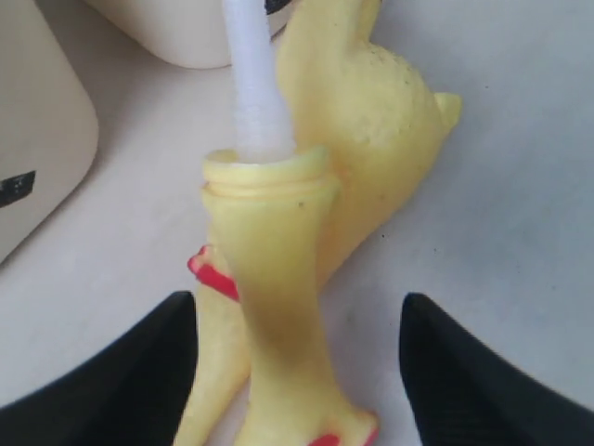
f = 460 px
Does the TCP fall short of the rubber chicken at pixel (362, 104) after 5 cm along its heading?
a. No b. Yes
b. Yes
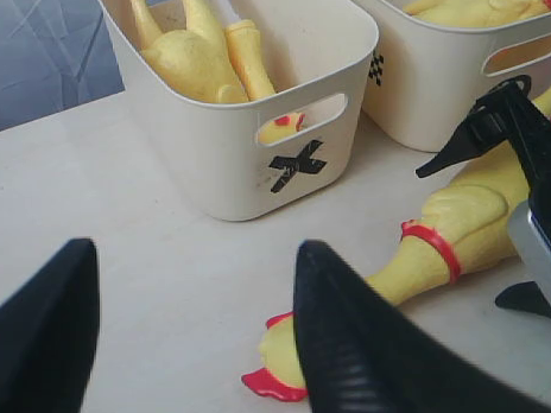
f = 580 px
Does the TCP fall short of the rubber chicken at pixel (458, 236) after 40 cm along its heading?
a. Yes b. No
b. No
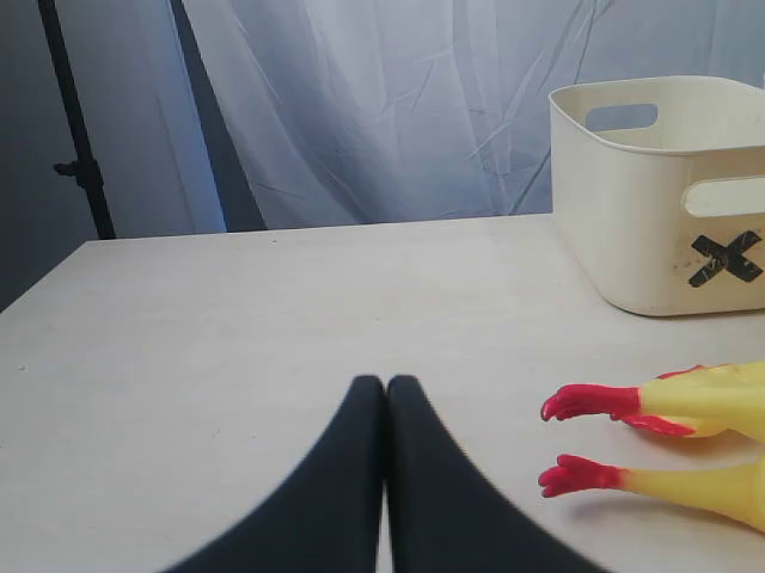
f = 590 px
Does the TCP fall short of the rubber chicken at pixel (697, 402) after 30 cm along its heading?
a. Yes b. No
b. No
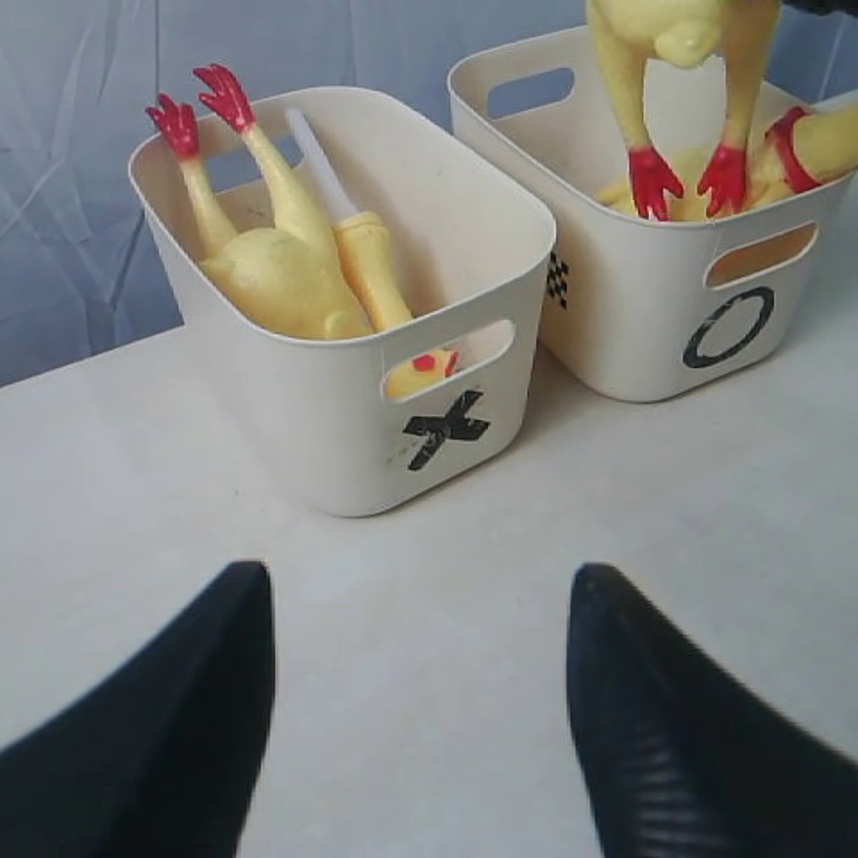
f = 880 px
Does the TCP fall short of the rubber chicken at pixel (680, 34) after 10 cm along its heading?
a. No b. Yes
b. Yes
